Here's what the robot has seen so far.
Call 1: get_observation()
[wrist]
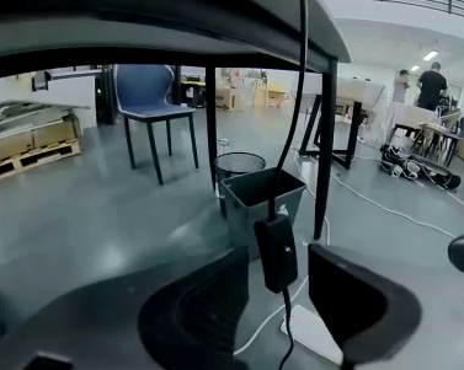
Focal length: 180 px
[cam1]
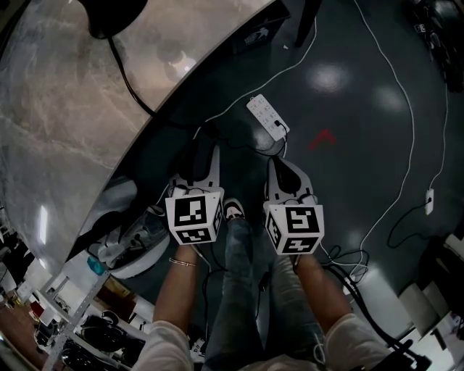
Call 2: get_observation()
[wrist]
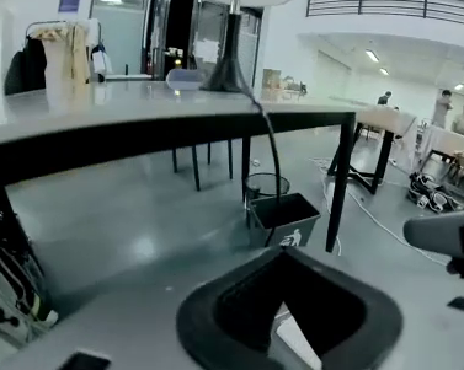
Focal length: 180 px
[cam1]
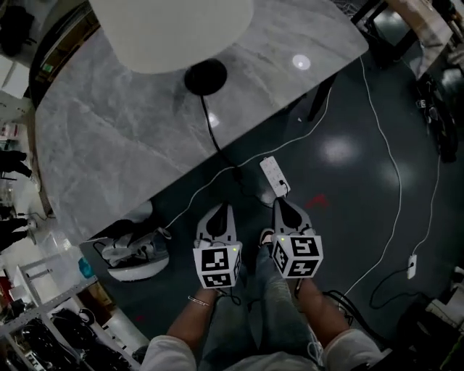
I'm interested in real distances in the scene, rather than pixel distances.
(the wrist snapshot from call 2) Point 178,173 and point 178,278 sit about 0.95 metres from each other.
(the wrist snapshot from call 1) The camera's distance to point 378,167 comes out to 1.41 metres.
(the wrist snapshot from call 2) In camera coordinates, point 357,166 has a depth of 1.88 metres.
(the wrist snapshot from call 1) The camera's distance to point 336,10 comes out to 2.52 metres.
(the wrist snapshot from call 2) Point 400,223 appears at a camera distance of 0.99 metres.
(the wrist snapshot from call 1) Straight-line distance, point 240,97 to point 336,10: 3.01 metres.
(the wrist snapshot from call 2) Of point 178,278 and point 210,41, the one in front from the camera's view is point 178,278.
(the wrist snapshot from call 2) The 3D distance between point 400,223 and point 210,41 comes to 4.22 metres.
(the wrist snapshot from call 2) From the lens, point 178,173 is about 1.59 metres away.
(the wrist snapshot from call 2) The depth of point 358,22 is 2.55 metres.
